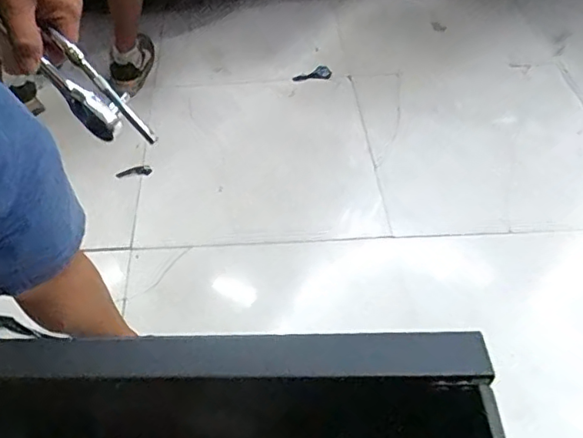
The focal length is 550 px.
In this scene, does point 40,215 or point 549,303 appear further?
point 549,303

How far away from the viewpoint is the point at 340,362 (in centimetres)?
30.2

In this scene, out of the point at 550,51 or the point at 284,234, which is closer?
the point at 284,234

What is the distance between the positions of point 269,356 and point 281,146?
1.349 m

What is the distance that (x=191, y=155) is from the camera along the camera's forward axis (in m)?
1.572

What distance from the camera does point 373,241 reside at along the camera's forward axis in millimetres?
1331

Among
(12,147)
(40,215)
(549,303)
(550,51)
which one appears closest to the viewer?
(12,147)

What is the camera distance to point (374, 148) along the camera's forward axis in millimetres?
1558

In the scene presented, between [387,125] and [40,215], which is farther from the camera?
[387,125]

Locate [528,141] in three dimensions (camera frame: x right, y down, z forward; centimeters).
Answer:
(60.5, -20.7, 150.4)

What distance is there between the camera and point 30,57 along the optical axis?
0.396m

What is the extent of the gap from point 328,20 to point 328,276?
36.83 inches

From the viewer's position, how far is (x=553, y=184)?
1.452 metres

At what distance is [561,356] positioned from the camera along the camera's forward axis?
1244 millimetres

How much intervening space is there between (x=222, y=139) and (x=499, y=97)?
0.775 metres

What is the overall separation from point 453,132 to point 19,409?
1.340 metres

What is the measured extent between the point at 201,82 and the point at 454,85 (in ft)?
2.533

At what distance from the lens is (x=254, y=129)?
1665mm

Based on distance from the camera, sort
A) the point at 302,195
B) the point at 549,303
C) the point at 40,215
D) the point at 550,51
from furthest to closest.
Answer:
the point at 550,51
the point at 302,195
the point at 549,303
the point at 40,215

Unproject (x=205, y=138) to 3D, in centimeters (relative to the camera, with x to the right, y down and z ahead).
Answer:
(-25.9, -24.2, 162.9)

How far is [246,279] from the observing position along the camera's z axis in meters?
1.321

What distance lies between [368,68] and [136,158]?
772 millimetres

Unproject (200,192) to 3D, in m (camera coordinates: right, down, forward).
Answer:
(-0.244, -0.070, 1.450)
